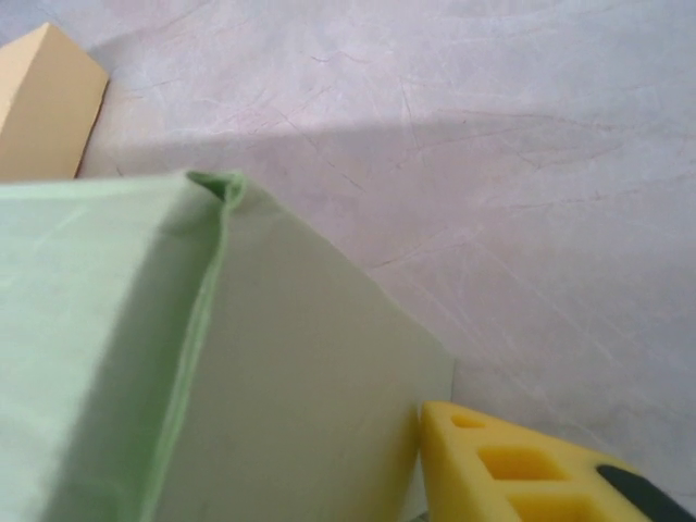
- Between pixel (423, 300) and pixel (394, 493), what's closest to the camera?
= pixel (394, 493)
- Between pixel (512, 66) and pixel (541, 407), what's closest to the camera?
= pixel (541, 407)
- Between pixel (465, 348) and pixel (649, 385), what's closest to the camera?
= pixel (649, 385)
